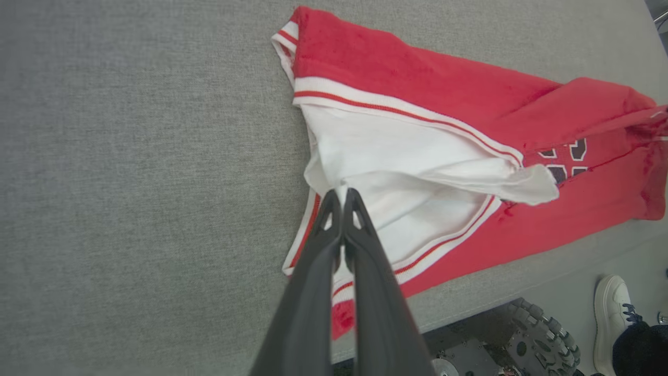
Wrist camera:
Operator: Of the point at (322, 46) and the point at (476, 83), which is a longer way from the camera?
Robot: The point at (476, 83).
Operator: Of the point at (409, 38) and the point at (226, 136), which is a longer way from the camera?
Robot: The point at (409, 38).
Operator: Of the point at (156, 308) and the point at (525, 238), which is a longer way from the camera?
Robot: The point at (525, 238).
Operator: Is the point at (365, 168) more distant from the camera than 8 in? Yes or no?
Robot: No.
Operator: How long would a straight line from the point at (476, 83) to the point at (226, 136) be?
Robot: About 7.8 in.
